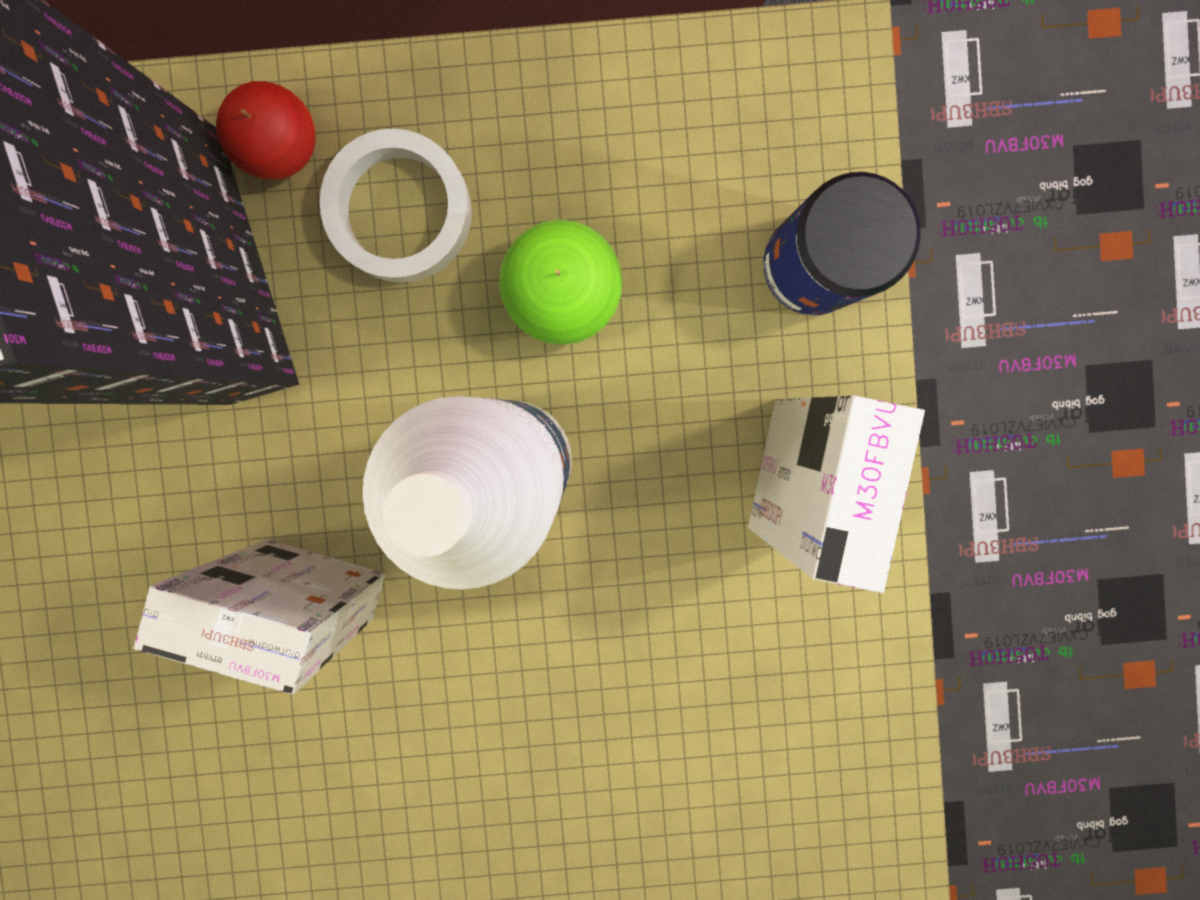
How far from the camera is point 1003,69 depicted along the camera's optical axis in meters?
1.315

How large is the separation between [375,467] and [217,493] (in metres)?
0.307

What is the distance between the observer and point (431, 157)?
0.578 metres

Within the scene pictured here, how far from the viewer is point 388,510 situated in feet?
0.992

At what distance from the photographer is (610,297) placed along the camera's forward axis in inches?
21.62

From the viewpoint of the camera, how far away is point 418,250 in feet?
1.986

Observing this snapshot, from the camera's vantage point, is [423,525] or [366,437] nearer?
[423,525]

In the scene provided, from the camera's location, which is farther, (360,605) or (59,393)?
(360,605)

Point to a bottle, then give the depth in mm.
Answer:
[466, 488], 319 mm

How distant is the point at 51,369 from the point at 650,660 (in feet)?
1.400

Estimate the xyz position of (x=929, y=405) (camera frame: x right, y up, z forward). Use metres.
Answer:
(0.526, 0.071, 1.341)

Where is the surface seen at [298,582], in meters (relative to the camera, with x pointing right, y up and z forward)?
(-0.192, -0.084, 0.535)

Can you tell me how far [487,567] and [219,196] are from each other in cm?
36.0

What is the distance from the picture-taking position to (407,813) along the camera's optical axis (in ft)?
2.055

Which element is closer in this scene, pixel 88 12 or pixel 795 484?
pixel 795 484

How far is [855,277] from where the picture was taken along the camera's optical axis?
49.8cm

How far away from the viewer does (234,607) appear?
458 mm

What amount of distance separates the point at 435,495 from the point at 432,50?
1.399ft
